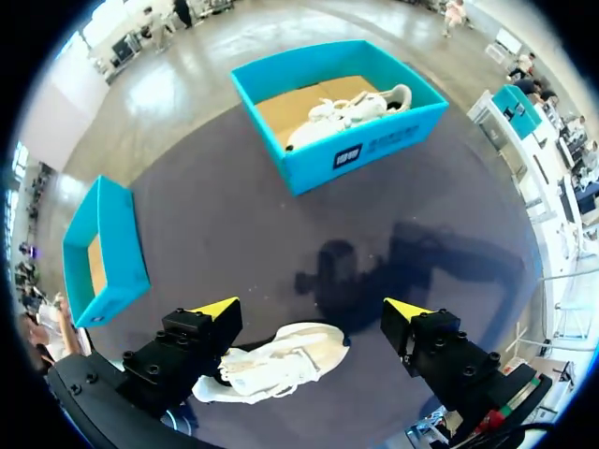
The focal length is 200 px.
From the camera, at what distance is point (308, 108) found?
42.3cm

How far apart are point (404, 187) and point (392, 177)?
3.4 cm

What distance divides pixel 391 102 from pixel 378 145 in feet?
0.505

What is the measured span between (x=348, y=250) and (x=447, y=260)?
0.741 feet

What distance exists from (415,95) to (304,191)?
358 millimetres

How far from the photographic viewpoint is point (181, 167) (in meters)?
0.397

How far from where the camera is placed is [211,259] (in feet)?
1.154

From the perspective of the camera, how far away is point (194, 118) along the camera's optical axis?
1.400 m

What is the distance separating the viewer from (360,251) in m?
0.354

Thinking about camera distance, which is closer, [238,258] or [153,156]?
[238,258]

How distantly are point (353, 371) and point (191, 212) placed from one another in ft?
1.542

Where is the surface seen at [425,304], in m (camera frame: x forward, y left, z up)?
(0.330, -0.227, -0.150)

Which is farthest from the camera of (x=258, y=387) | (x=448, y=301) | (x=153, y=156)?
(x=153, y=156)

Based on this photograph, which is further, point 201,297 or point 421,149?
point 421,149

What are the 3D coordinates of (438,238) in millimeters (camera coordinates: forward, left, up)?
(357, -267, -17)

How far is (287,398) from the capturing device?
0.958 ft

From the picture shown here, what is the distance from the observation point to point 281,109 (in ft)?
1.381

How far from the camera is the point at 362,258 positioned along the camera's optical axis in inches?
13.82

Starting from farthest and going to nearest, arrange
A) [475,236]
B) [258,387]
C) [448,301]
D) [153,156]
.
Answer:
[153,156]
[475,236]
[448,301]
[258,387]

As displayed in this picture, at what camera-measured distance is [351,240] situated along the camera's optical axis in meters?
0.358

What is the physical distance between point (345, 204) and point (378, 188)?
0.259ft

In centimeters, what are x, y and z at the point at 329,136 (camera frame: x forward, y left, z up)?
(24.9, -2.4, 12.9)

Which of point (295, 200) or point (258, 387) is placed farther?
point (295, 200)
